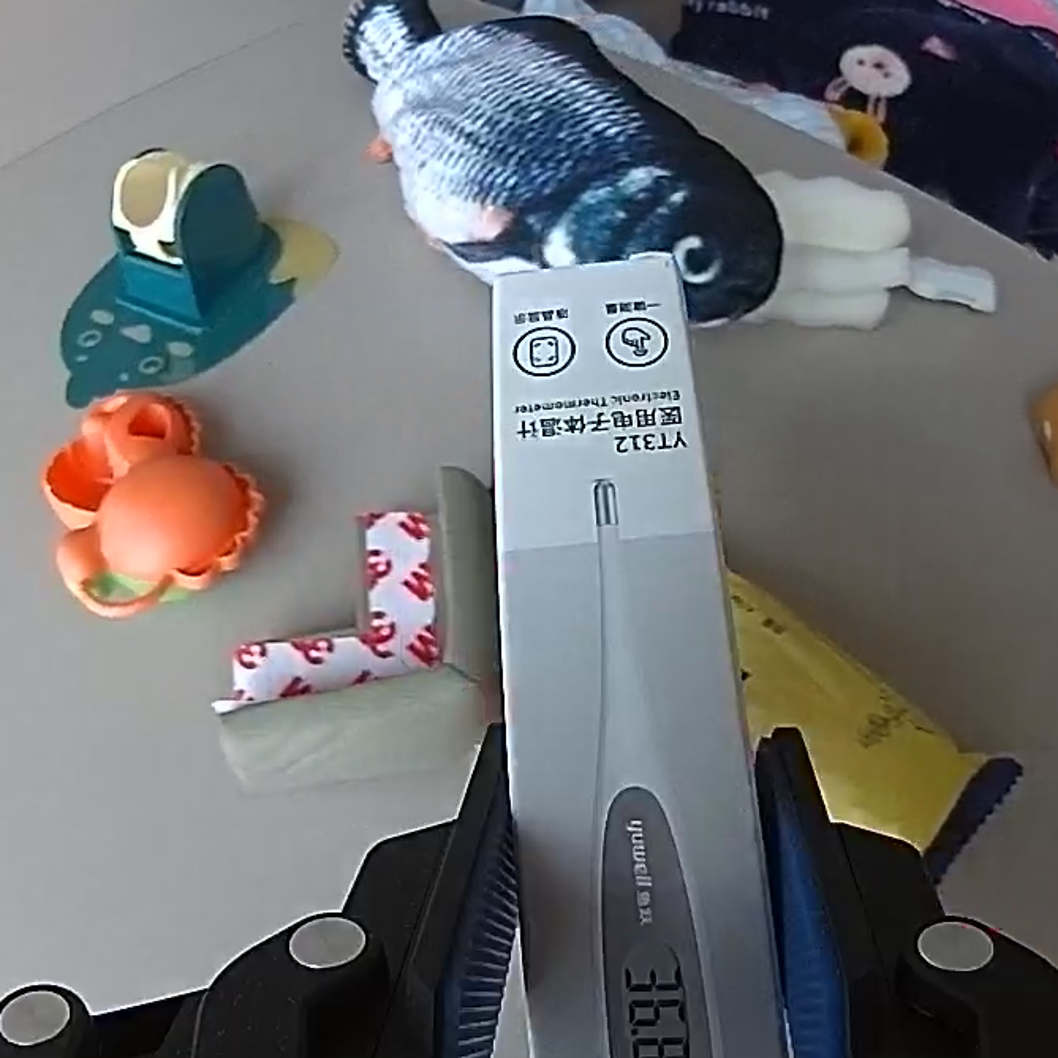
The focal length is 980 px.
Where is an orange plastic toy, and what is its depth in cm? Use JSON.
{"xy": [157, 517], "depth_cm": 20.8}
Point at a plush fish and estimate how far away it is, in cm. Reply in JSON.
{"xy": [527, 154], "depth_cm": 26.1}
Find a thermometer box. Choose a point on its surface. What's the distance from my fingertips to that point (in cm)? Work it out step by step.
Where the fingertips would meet: pixel (648, 798), depth ≈ 13.1 cm
Thermometer box: pixel (649, 954), depth ≈ 9.4 cm
Forward = object depth − fingertip depth = 9.4 − 13.1 = -3.7 cm
Right of the fingertips ≈ 0.0 cm
Down from the fingertips ≈ 0.7 cm
Straight-line distance = √(forward² + right² + down²) = √((-3.7)² + 0.0² + 0.7²) = 3.8 cm
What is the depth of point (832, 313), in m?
0.304
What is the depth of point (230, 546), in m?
0.216
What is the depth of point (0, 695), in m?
0.203
